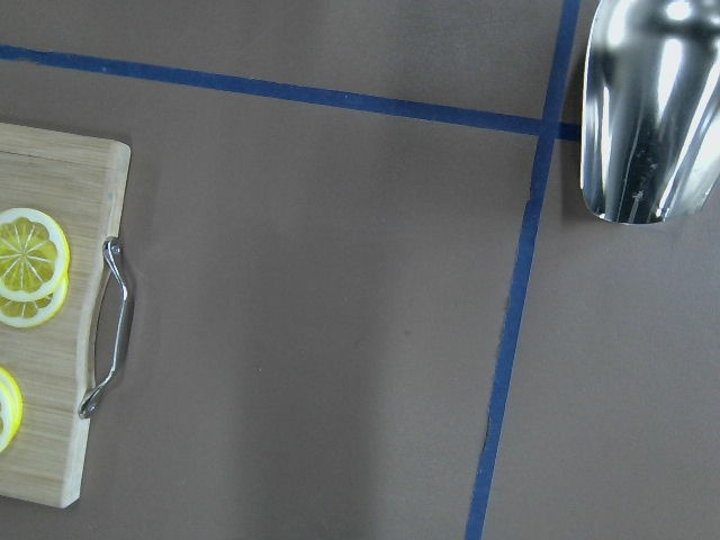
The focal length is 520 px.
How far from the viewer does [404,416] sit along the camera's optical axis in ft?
1.086

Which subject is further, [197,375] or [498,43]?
[197,375]

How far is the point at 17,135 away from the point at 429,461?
0.336m

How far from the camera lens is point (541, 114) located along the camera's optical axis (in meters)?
0.317

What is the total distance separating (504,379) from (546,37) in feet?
0.693

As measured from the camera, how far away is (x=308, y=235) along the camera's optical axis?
1.093 ft

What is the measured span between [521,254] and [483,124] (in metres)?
0.084

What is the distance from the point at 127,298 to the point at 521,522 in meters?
0.289

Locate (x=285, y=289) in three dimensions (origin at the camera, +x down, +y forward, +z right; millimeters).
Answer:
(14, 336, -49)

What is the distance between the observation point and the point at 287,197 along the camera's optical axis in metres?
0.334

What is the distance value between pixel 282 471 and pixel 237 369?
0.073 metres

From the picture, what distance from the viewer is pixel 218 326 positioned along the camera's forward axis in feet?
1.116

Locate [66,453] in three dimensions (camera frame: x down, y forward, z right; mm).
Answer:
(121, 337, -191)

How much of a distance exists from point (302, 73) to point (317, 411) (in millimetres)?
216

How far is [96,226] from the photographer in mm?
329

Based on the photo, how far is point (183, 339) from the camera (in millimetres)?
342

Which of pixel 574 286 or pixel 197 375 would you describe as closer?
pixel 574 286

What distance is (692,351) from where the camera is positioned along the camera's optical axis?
31.4 cm

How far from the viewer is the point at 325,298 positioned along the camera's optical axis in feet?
1.094

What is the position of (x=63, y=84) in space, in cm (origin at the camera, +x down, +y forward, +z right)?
(-12.2, 34.5, -19.8)
